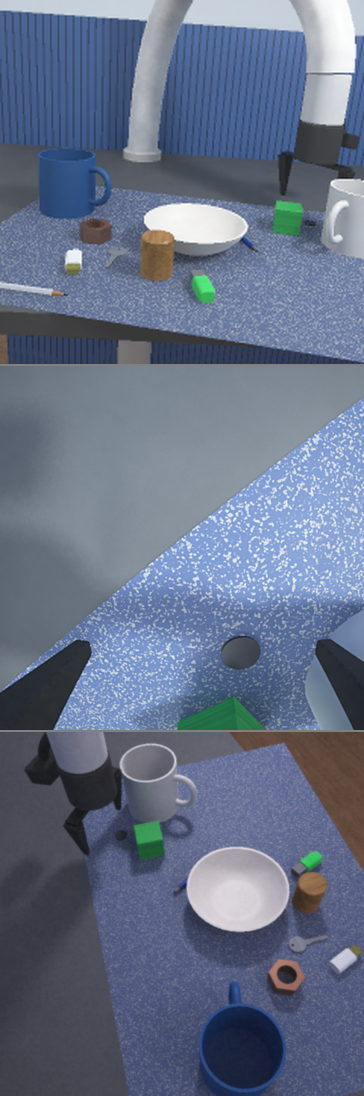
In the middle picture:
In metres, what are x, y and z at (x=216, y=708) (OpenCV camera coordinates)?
(0.018, 0.089, 0.129)

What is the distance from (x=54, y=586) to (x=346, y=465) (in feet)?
0.506

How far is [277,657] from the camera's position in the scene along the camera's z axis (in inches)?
4.88

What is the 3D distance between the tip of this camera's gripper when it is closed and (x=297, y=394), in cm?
11.8

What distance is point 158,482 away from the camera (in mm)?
113

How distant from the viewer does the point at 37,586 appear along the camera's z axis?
12.9 cm

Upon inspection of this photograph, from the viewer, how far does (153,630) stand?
12.7 centimetres

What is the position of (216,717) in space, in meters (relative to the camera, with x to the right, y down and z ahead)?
(0.017, 0.090, 0.122)

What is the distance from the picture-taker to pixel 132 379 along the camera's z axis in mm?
104

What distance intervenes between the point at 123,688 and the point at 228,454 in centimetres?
13.4

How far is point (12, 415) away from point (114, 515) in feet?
0.273

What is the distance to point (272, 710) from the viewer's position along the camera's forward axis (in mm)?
132

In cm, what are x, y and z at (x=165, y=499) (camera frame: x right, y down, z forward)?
(-0.7, -2.1, 11.4)

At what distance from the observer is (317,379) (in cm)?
9.6

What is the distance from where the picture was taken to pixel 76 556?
0.403 ft

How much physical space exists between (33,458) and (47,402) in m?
0.029

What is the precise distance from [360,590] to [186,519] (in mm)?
95

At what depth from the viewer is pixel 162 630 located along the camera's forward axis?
12.6cm

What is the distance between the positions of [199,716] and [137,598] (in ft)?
0.255
